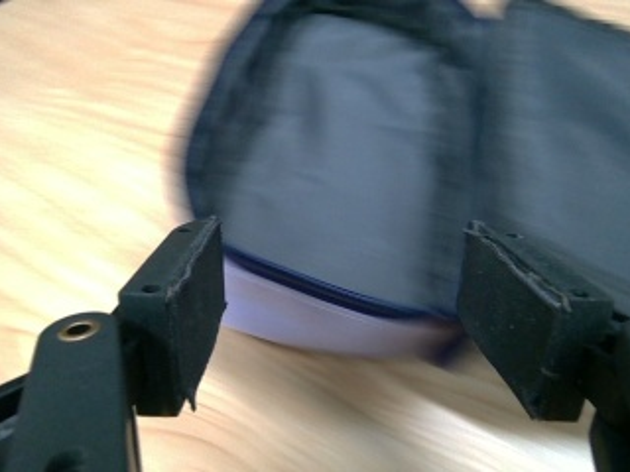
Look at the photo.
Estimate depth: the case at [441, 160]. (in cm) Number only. 19.9
